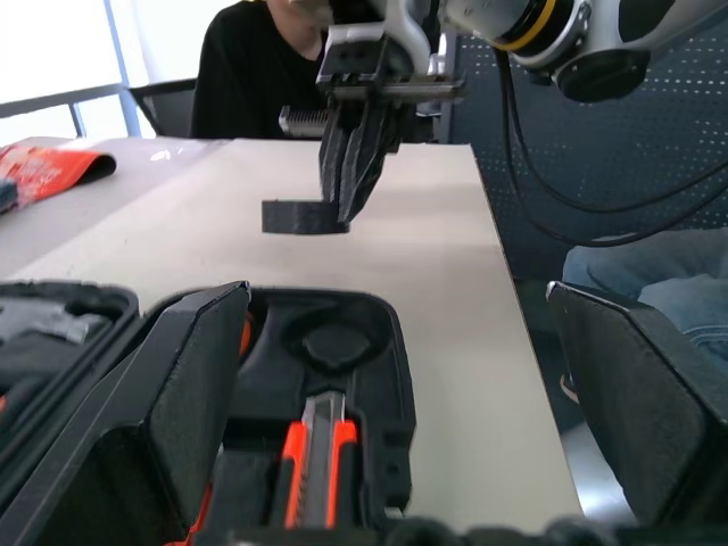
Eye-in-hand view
From the viewpoint of this photo, the roll seen at 303,215 is 0.26 m away.
The range from the camera to the surface at 448,319 is 0.29 m.
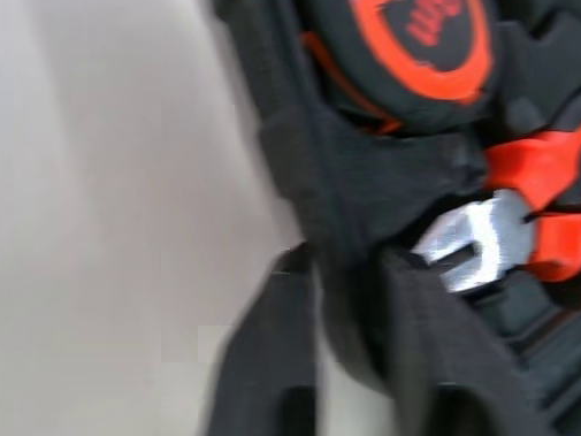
From the viewpoint of this photo, the wall seen at 345,268 is 0.09 m away.
The range from the camera to the surface at 567,102 is 0.13 m.
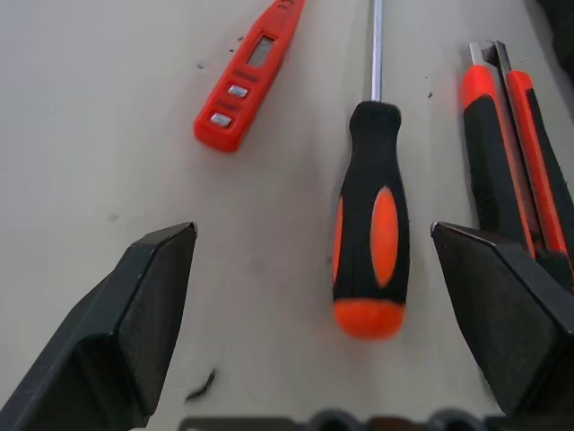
From the viewpoint of this photo, the black-handled screwdriver seen at 369,215 is 0.11 m away.
The range from the camera to the surface at 324,321 is 0.12 m.
